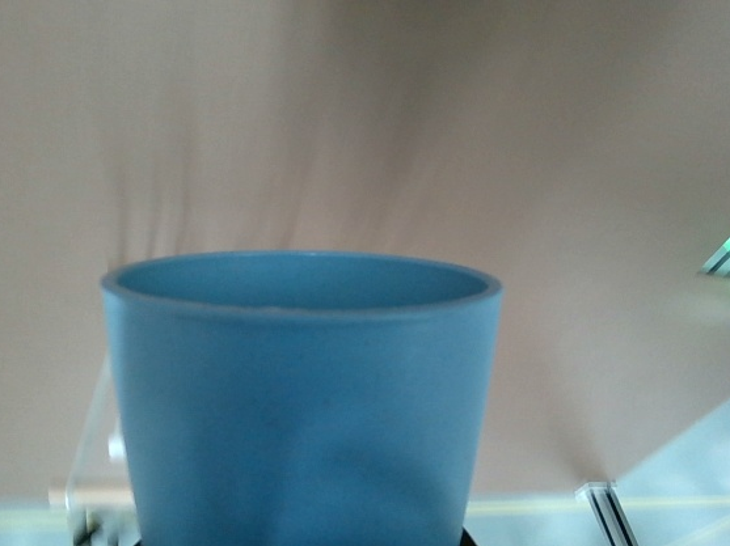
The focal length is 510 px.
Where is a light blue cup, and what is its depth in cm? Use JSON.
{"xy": [306, 432], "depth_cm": 8.1}
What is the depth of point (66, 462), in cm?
67.9
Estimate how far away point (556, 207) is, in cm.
42.3
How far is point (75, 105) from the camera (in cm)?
32.1
